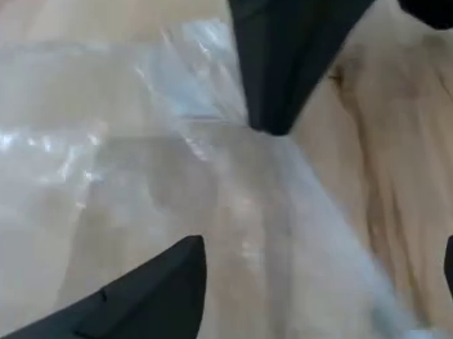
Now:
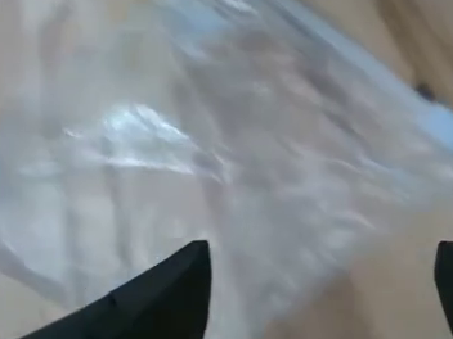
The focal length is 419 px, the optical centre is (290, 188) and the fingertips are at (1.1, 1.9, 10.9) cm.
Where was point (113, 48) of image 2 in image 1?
[54, 62]
